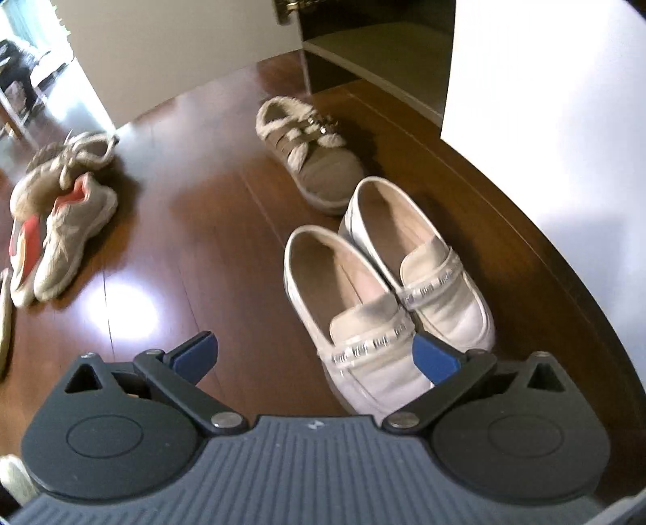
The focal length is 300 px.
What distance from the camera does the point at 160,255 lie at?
41.9 cm

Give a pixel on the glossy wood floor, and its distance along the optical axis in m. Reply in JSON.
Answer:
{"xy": [194, 210], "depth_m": 0.455}

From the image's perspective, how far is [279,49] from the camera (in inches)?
18.56

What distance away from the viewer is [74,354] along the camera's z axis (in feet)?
1.140

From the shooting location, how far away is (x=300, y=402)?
0.300 meters

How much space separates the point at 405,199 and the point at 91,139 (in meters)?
0.631

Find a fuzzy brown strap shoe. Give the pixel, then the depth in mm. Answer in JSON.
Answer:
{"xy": [311, 158], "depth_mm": 384}

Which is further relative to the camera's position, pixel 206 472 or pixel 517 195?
pixel 517 195

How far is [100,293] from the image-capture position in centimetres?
39.8

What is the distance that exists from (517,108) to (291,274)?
0.251m

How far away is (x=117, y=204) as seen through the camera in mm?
498

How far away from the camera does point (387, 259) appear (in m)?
0.291

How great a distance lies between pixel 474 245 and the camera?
0.359 metres

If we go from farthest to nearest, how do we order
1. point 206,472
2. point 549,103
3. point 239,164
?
point 239,164 > point 549,103 > point 206,472

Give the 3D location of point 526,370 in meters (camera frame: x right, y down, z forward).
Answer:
(0.061, 0.031, 0.067)

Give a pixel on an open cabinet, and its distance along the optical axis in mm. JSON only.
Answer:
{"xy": [375, 53], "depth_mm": 404}

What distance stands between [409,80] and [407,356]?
1.139 ft

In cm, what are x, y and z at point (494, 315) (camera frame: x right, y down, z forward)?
(21.4, 6.3, 31.0)

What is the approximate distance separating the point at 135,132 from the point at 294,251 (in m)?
0.655
